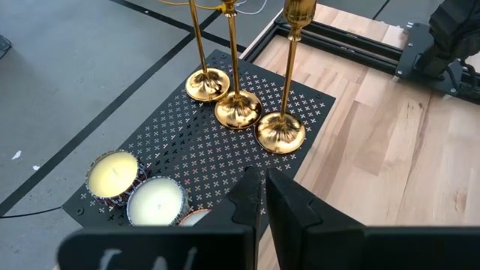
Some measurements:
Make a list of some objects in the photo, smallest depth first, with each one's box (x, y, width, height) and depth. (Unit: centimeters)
- candle in patterned tin: [127, 176, 63, 50]; 25.1 cm
- candle in patterned tin: [86, 150, 61, 56]; 26.6 cm
- gold candlestick: [255, 0, 61, 154]; 31.4 cm
- black perforated mat: [63, 50, 271, 176]; 32.9 cm
- gold candlestick: [215, 0, 47, 129]; 33.6 cm
- gold candlestick: [185, 0, 45, 102]; 36.1 cm

